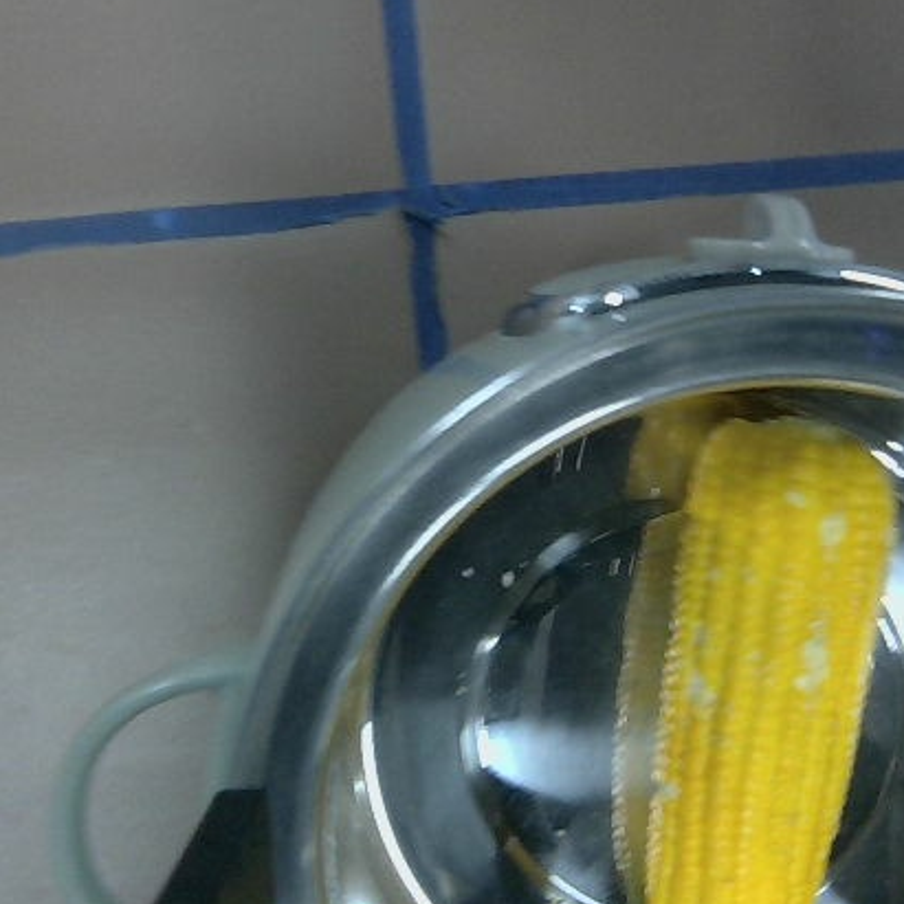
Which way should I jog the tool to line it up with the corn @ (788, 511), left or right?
Right.
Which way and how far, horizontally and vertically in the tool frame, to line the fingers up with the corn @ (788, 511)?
2.3 inches to the right, 1.3 inches up.
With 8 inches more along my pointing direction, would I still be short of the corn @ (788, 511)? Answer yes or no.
No.
